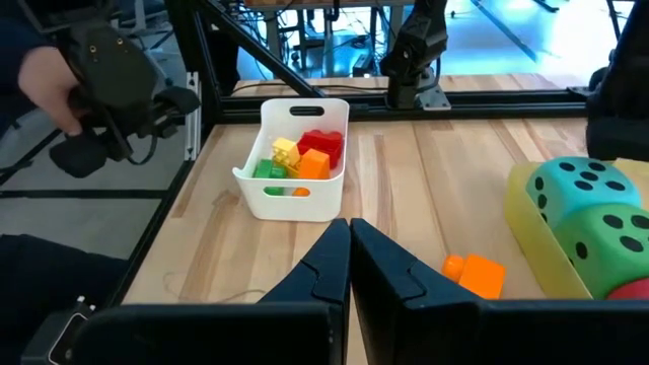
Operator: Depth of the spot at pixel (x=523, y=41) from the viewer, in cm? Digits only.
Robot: 300.3
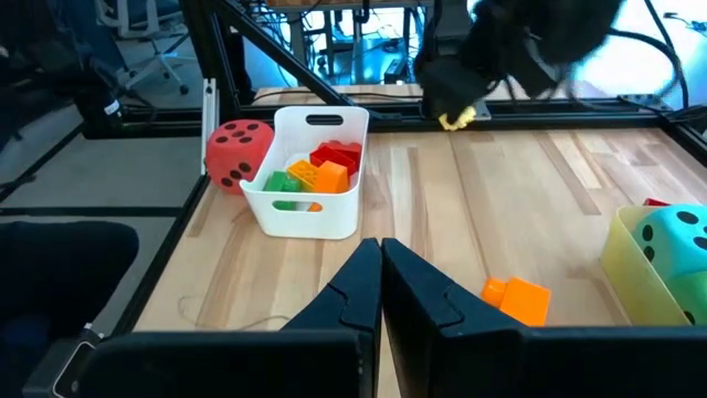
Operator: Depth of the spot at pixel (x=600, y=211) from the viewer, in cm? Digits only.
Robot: 45.5
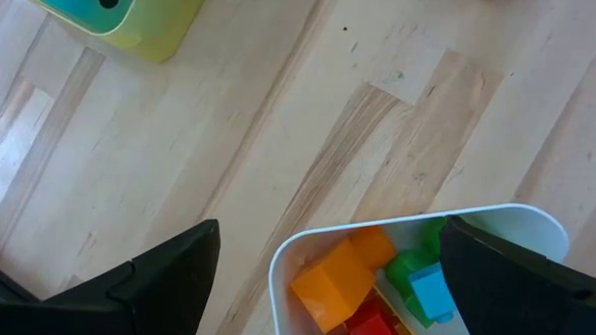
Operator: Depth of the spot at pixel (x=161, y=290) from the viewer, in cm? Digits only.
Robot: 6.9
